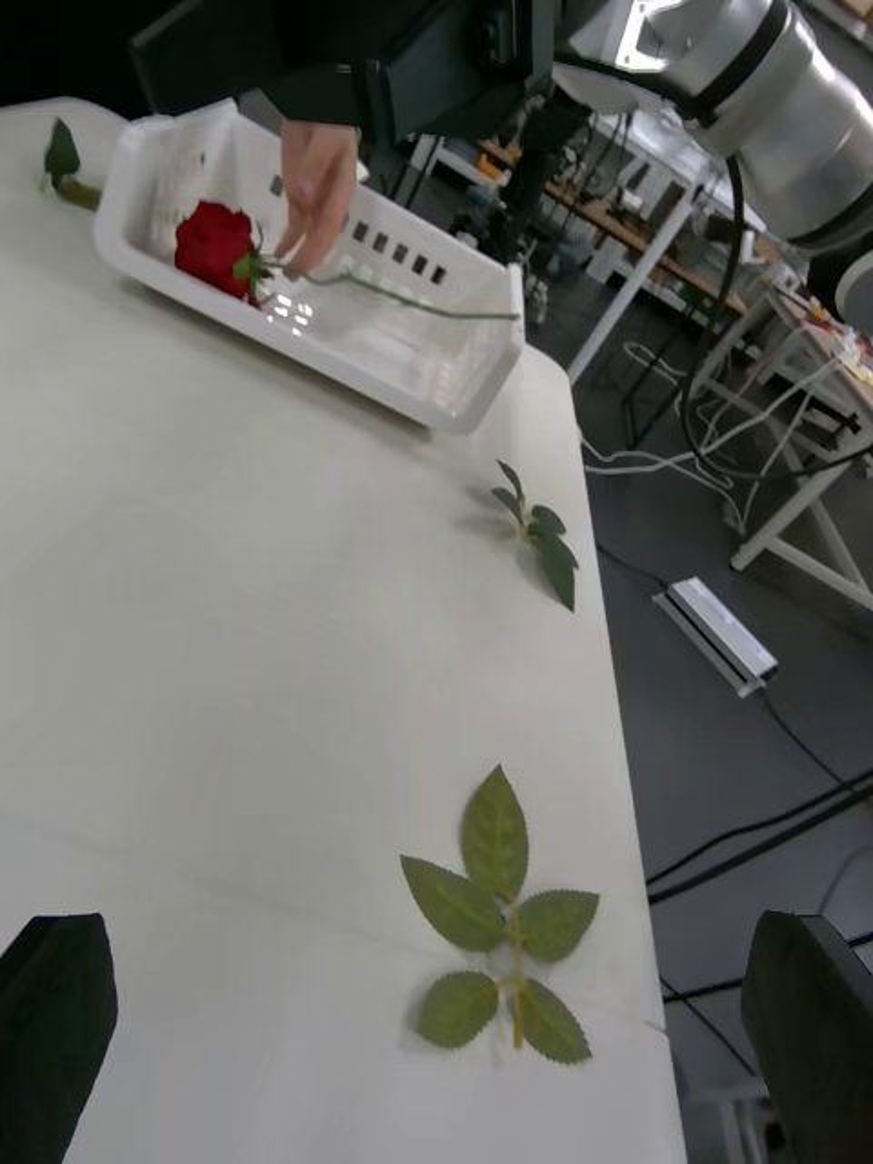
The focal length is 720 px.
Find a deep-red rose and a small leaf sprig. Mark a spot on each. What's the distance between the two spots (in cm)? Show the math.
Deep-red rose: at (210, 244), depth ≈ 59.4 cm
Small leaf sprig: at (486, 906), depth ≈ 36.3 cm
Difference across the image ≈ 49.8 cm
Depth difference = 59.4 - 36.3 = 23.1 cm
Total distance = sqrt(difference across the image^2 + depth difference^2) = sqrt(49.8^2 + 23.1^2) = 54.9 cm
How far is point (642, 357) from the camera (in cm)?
409.5
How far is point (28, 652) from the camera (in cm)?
34.5
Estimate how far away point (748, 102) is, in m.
0.36
